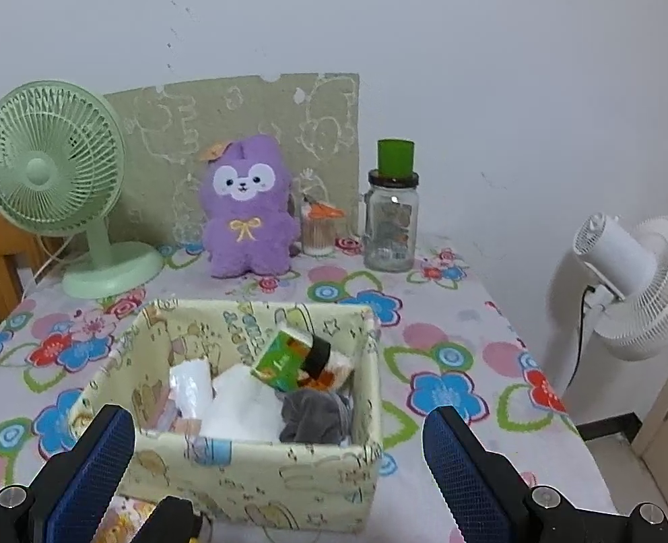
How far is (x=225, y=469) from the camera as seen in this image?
208mm

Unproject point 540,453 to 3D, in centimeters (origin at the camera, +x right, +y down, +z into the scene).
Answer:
(18.5, 15.2, 30.3)

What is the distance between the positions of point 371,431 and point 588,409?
46.33 inches

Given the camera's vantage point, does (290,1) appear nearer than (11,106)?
No

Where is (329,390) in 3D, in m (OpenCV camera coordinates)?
(-0.002, 0.095, 0.323)

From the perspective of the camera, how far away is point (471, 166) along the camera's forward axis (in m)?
0.68

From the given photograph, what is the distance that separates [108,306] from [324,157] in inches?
15.85

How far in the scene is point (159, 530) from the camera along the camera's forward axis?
0.08m

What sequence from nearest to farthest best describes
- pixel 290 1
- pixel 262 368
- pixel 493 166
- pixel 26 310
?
pixel 262 368
pixel 26 310
pixel 290 1
pixel 493 166

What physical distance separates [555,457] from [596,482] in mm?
48

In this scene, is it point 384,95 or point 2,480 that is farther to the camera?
point 384,95

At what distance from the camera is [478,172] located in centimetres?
68.8

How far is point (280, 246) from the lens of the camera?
57.7 cm

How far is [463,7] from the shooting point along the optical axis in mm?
557

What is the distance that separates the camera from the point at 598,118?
650 millimetres

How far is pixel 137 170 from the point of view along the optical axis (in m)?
0.63

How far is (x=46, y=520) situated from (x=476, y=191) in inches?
29.34

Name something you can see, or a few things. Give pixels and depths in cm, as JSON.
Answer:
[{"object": "grey bundled cloth", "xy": [315, 418], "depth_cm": 27.9}, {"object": "floral-print tabletop", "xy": [450, 377], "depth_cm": 39.7}, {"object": "green-and-black packet", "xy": [298, 357], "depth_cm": 31.4}]
